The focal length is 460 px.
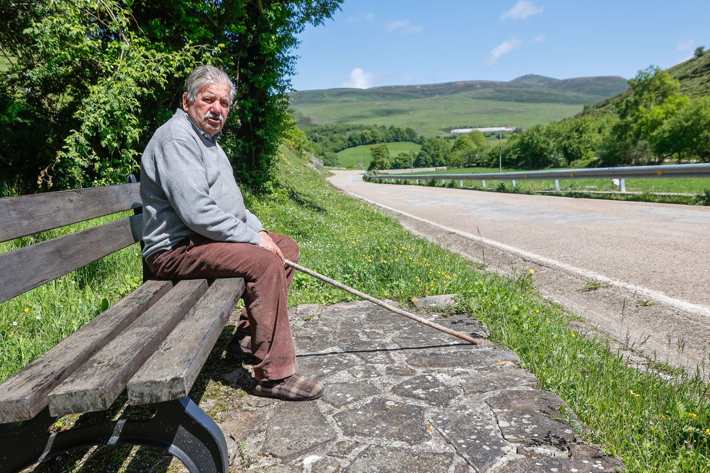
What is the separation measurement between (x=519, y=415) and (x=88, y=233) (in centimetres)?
267

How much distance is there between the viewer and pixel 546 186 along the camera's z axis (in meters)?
17.2

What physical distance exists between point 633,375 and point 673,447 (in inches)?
27.0

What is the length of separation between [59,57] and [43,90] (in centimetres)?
180

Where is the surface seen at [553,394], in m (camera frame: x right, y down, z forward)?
(1.12, 0.89, 2.59)

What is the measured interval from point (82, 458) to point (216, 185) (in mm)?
1591

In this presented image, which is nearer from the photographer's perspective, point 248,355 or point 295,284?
point 248,355

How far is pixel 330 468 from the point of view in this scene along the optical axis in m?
2.03

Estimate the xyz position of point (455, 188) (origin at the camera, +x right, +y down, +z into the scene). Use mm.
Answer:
(4786, -2307, 22016)

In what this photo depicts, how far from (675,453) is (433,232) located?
277 inches

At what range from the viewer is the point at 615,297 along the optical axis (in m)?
4.65

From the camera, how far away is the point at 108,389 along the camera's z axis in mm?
1478

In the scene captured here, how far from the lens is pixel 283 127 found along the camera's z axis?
12.2m

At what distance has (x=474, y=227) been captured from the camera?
9.09 meters

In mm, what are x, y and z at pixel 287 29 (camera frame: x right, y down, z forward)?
(-1560, -4757, 10578)

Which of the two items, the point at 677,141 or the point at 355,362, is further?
the point at 677,141

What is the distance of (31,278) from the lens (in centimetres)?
221

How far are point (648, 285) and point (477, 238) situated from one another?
10.8ft

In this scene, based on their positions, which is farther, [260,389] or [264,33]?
[264,33]

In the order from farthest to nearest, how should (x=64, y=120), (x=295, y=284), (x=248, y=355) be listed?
1. (x=64, y=120)
2. (x=295, y=284)
3. (x=248, y=355)

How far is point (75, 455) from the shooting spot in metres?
2.18

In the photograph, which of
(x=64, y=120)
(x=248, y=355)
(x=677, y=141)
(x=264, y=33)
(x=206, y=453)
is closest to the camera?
(x=206, y=453)

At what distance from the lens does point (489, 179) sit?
68.0 feet
